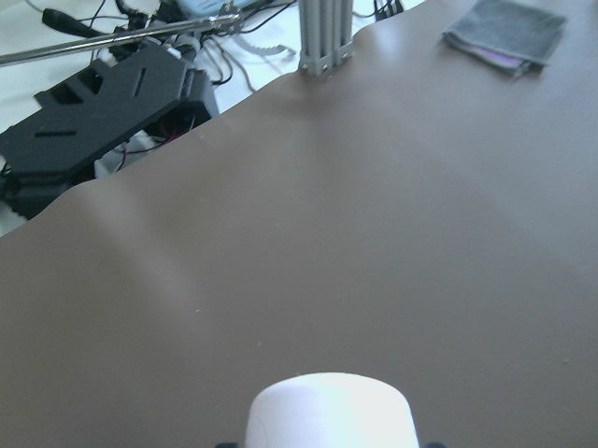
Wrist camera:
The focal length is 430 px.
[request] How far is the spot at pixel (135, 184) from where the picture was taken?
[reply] 47.7 cm.
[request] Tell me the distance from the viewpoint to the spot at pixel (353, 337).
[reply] 37.2 cm.
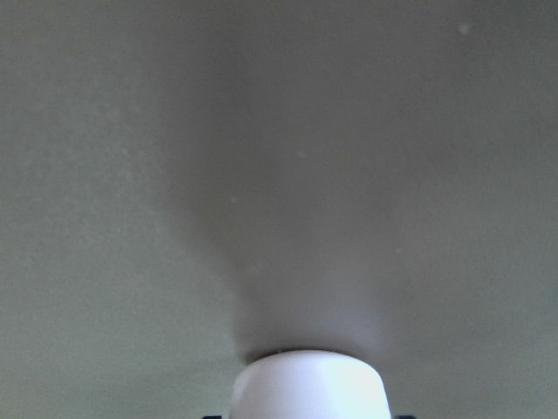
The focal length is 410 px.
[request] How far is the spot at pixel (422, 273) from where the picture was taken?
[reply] 10.8 cm.
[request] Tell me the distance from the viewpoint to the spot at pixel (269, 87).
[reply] 6.5 cm.
